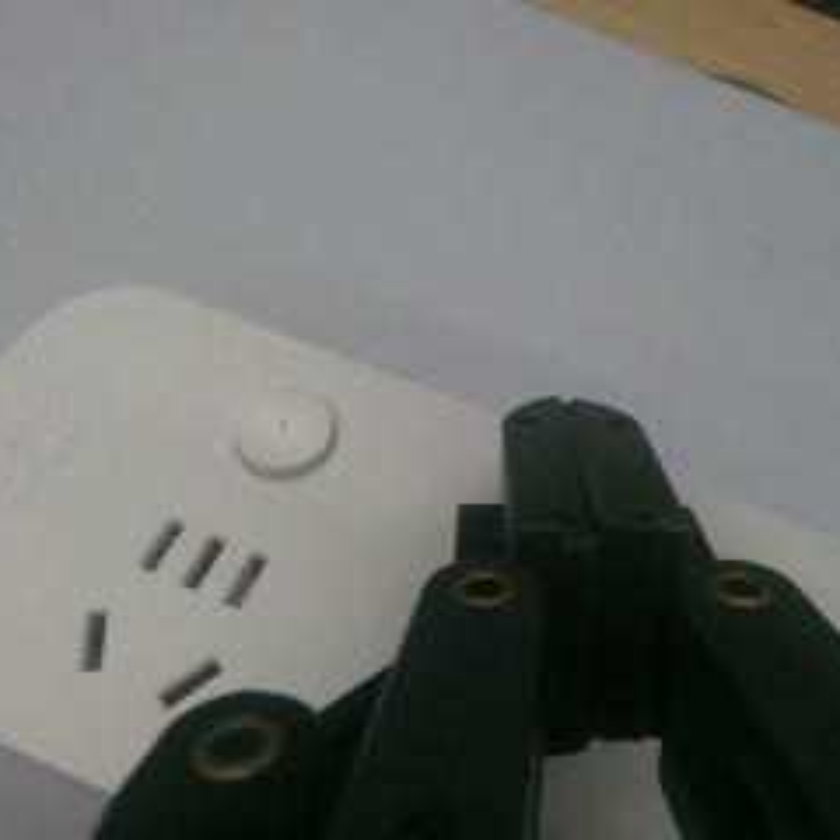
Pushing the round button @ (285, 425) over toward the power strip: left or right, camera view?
left
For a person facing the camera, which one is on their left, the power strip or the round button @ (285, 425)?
the round button
